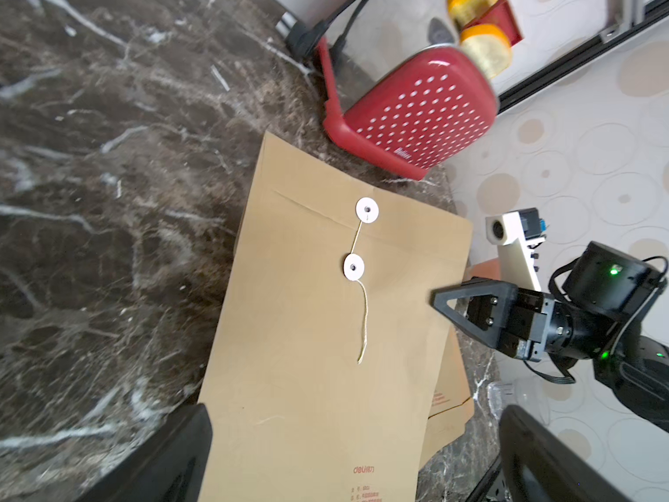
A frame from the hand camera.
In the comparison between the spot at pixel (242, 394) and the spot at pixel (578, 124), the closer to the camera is the spot at pixel (242, 394).
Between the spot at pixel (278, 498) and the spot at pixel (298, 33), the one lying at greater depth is the spot at pixel (298, 33).
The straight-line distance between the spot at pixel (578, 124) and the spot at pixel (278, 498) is 867 mm.
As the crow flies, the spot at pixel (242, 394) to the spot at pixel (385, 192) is 200 mm.
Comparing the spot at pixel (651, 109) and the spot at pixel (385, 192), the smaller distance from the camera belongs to the spot at pixel (385, 192).
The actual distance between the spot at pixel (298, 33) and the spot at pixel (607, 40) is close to 681 mm.
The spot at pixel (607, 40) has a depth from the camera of 601 mm.
